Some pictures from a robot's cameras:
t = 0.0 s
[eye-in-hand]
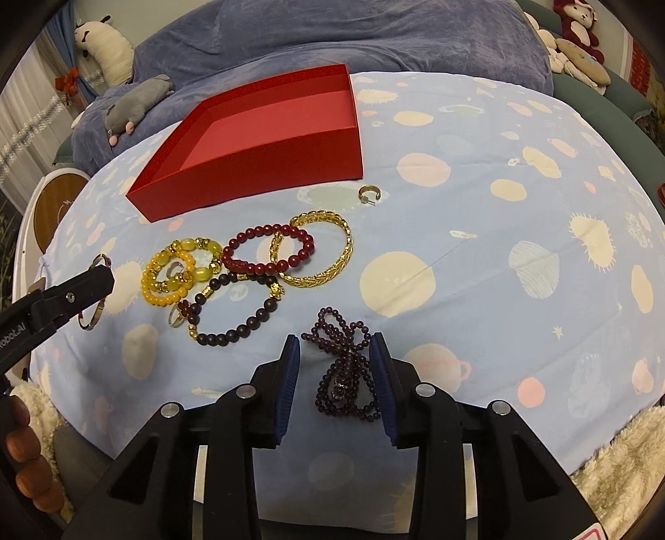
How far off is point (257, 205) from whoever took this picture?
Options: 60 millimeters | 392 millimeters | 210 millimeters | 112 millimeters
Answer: 210 millimeters
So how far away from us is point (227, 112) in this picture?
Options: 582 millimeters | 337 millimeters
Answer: 337 millimeters
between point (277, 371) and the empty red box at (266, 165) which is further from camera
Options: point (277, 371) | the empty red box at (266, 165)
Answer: the empty red box at (266, 165)
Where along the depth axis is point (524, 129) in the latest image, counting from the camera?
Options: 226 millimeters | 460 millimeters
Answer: 226 millimeters
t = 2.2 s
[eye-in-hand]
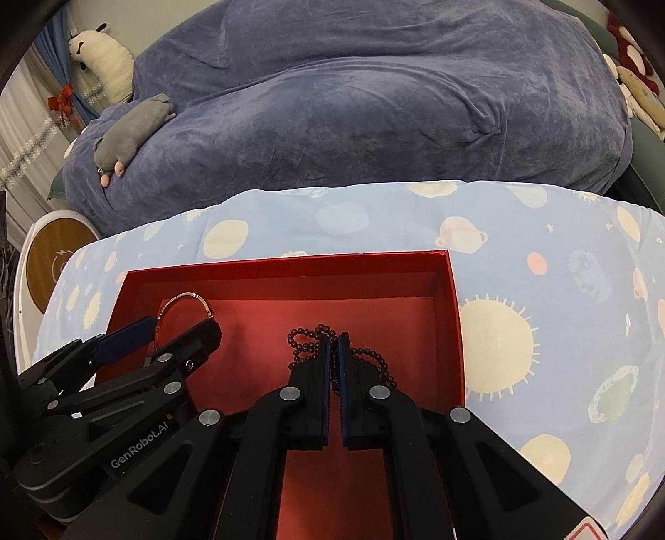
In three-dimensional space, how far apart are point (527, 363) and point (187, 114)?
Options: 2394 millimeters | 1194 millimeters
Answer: 1194 millimeters
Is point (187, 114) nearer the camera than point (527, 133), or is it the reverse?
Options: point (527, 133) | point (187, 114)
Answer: point (527, 133)
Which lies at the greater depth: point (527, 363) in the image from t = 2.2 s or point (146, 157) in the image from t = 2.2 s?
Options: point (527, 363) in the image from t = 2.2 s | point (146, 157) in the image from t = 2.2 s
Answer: point (146, 157) in the image from t = 2.2 s
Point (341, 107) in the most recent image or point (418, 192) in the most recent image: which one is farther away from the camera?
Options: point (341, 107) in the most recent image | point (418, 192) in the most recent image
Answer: point (341, 107) in the most recent image
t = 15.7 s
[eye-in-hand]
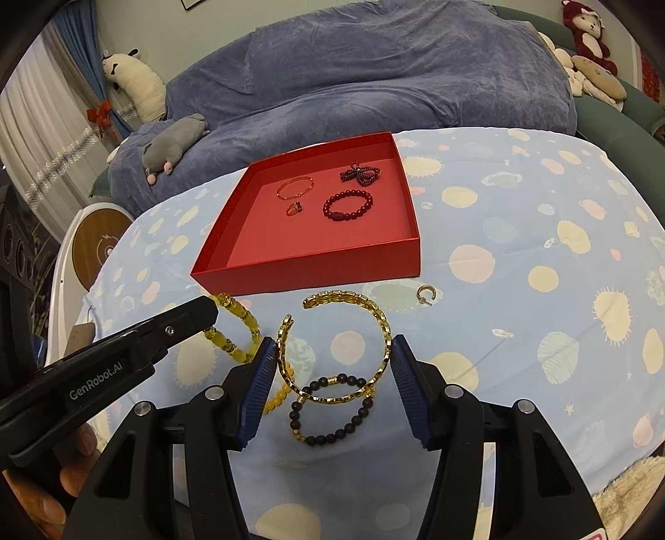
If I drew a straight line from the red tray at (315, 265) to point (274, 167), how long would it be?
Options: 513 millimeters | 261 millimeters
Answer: 261 millimeters
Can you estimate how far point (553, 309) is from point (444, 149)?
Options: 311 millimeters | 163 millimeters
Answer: 311 millimeters
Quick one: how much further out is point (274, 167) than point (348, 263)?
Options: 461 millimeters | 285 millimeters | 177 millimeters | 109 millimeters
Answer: 177 millimeters
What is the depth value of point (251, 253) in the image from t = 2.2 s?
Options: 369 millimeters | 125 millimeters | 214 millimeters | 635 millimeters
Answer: 214 millimeters
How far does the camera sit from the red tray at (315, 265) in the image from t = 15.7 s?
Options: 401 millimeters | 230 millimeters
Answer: 230 millimeters
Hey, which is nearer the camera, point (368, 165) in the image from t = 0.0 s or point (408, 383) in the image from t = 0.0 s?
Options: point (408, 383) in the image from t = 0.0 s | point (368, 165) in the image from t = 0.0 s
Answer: point (408, 383) in the image from t = 0.0 s
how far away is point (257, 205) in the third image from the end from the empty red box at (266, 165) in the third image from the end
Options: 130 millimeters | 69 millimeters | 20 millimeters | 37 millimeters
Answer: 37 millimeters
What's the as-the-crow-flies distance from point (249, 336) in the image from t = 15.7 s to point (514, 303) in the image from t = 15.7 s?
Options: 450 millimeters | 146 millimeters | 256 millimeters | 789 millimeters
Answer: 256 millimeters
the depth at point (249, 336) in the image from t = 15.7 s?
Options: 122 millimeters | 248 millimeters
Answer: 248 millimeters
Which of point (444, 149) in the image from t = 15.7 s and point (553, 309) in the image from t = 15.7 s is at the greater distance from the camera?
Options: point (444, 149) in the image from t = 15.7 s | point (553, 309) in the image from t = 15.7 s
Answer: point (444, 149) in the image from t = 15.7 s
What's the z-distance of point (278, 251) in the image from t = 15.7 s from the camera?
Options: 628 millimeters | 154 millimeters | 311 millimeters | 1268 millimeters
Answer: 311 millimeters
